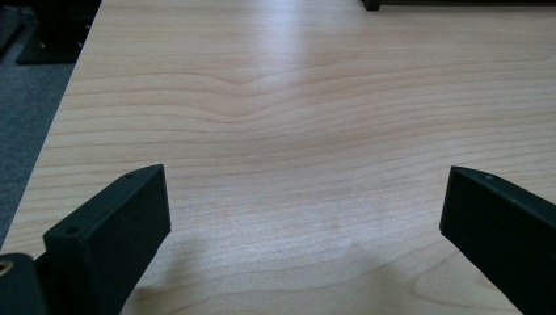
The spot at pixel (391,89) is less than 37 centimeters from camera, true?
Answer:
Yes
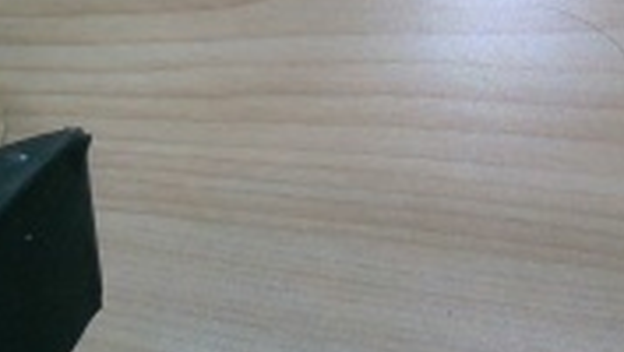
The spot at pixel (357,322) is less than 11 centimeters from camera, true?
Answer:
No
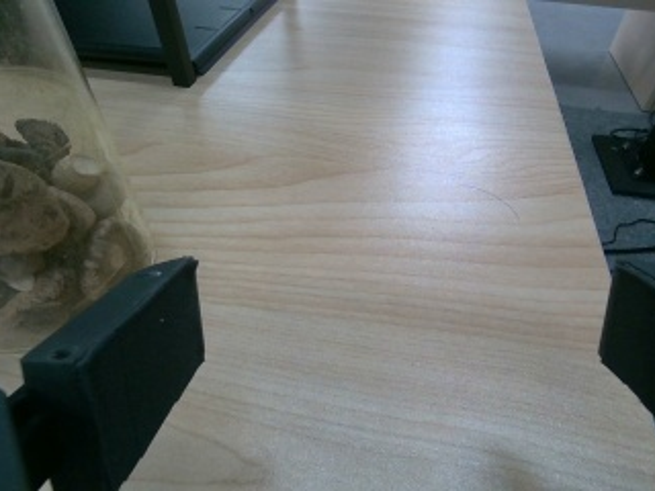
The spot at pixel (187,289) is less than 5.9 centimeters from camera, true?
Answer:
No
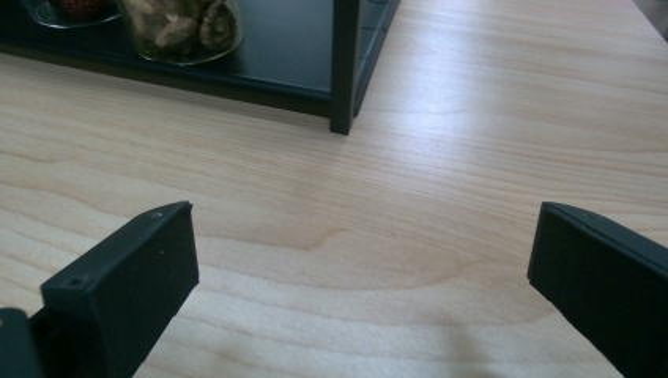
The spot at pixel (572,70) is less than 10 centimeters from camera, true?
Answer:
No
